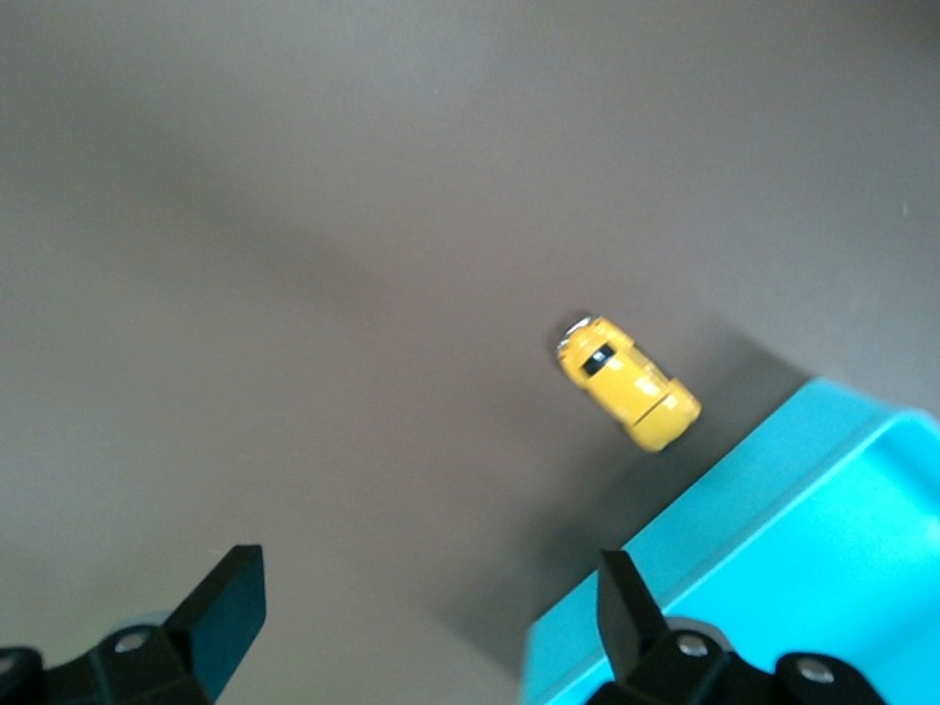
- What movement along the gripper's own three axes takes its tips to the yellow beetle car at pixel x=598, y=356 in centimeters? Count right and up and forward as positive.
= +9.5, +3.4, +21.3
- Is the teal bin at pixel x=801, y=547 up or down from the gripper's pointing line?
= down
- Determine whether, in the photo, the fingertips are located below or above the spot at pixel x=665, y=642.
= above
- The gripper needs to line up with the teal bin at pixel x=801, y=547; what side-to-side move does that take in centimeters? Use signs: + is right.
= +26.3
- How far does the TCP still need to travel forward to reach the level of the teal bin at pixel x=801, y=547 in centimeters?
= 25.2
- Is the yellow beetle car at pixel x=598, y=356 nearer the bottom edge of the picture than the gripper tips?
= no
